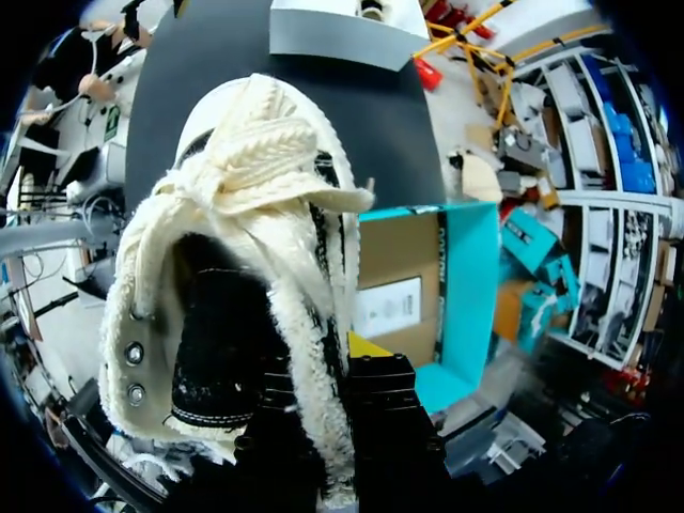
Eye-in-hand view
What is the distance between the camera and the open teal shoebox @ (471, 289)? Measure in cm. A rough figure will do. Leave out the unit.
38

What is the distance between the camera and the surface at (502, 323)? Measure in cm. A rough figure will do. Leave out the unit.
115

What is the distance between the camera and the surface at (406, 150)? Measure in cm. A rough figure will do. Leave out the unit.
42

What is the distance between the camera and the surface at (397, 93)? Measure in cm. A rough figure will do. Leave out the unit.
40

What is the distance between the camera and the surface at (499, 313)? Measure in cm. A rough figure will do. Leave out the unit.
117

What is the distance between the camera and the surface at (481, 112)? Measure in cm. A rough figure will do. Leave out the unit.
129

